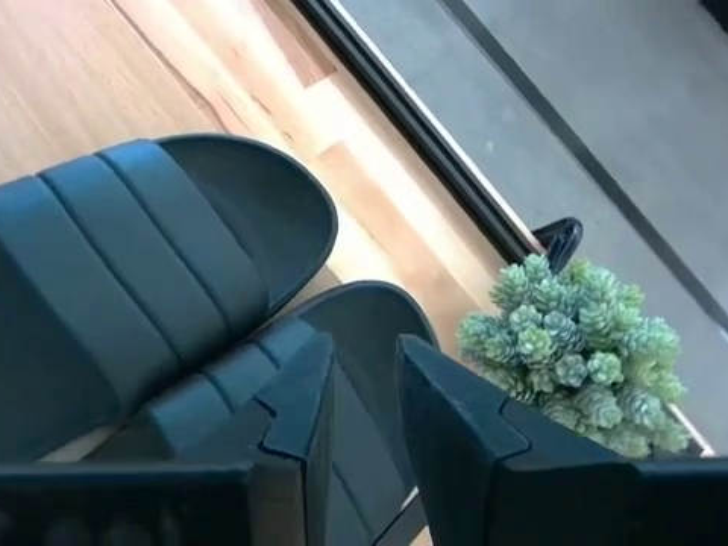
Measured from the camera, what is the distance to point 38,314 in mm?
179

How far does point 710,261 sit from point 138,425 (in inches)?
83.64

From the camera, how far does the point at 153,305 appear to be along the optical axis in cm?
16.7

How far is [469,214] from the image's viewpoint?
467mm

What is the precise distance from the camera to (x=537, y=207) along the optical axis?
1629 millimetres

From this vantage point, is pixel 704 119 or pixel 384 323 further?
pixel 704 119

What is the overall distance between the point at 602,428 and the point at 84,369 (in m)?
0.294

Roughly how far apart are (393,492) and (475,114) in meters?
1.599

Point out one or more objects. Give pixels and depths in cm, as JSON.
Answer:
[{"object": "small plant", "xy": [572, 352], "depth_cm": 32.0}]

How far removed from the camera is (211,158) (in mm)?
218

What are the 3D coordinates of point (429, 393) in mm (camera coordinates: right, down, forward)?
(11, 21, 86)

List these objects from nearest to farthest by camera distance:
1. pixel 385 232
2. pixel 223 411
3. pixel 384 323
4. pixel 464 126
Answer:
pixel 223 411 < pixel 384 323 < pixel 385 232 < pixel 464 126

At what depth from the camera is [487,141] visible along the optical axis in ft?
5.330

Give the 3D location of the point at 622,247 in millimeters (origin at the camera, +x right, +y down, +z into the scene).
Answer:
(861, -84, 1710)

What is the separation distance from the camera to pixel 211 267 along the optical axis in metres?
0.183

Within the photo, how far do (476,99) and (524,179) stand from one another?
1.007 feet

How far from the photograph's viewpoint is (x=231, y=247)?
7.46 inches

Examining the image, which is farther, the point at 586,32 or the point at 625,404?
the point at 586,32
